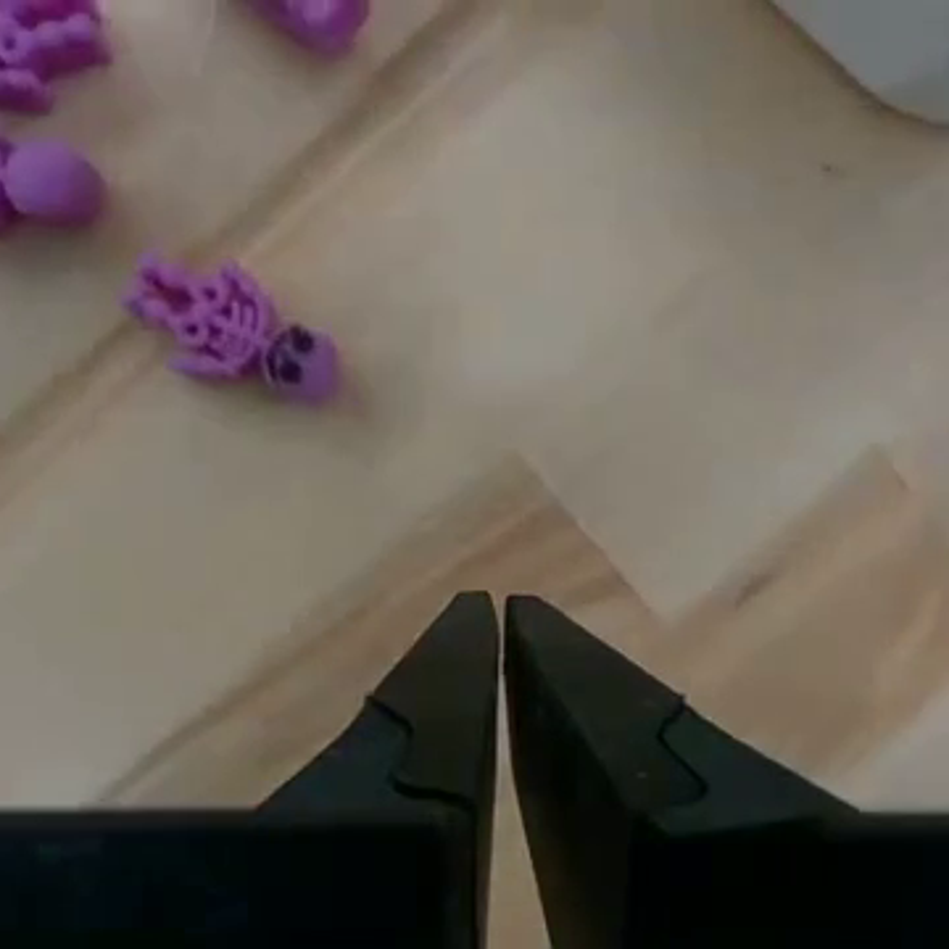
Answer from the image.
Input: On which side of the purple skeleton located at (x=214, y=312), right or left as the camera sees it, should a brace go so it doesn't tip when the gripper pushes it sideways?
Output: left
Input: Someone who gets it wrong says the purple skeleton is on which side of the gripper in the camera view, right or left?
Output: right
